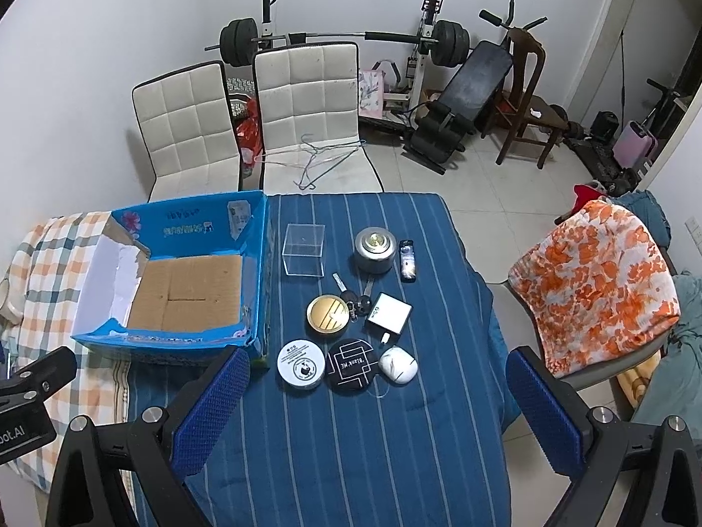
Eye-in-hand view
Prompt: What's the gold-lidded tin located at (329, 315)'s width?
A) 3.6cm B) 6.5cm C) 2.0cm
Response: B) 6.5cm

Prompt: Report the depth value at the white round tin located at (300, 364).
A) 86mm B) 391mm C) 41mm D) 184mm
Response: B) 391mm

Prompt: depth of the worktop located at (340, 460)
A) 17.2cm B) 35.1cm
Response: B) 35.1cm

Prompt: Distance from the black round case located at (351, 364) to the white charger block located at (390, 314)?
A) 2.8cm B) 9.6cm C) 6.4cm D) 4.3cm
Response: B) 9.6cm

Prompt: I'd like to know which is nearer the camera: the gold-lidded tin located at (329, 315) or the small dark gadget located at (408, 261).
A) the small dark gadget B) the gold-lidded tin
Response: B) the gold-lidded tin

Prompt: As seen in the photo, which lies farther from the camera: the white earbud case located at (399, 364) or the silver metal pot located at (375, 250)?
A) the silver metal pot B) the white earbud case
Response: A) the silver metal pot

